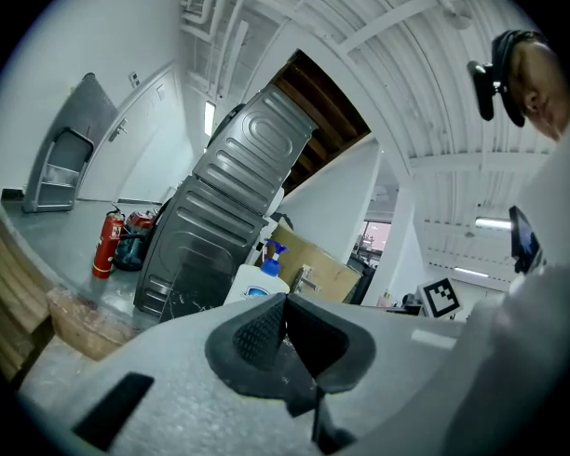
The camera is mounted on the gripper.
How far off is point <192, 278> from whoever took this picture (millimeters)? 347
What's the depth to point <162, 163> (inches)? 98.1
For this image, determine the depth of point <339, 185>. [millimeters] 1692
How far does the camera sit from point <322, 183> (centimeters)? 201.1
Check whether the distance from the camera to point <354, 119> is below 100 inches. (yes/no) yes
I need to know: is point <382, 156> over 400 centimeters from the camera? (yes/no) no
